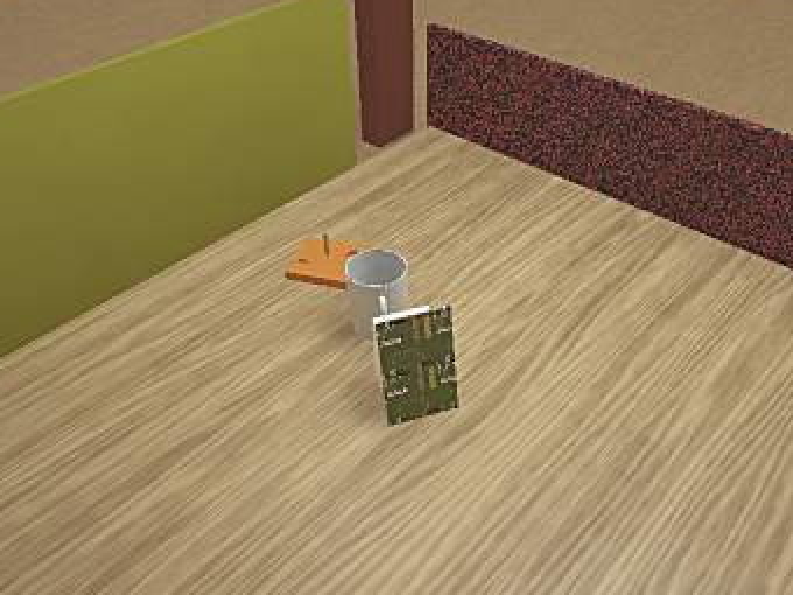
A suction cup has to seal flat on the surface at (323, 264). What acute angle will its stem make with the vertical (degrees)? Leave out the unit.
2
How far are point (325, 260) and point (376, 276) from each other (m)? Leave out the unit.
0.160
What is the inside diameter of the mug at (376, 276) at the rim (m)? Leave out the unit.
0.097
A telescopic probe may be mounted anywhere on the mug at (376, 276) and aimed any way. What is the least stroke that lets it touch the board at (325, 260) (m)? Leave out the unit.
0.061
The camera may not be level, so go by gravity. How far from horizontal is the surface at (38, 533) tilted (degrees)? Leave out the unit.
0
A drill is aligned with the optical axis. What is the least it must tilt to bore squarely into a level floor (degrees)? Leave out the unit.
51
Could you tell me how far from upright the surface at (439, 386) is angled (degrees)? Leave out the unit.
14
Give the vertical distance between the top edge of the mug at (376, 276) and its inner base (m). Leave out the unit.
0.116
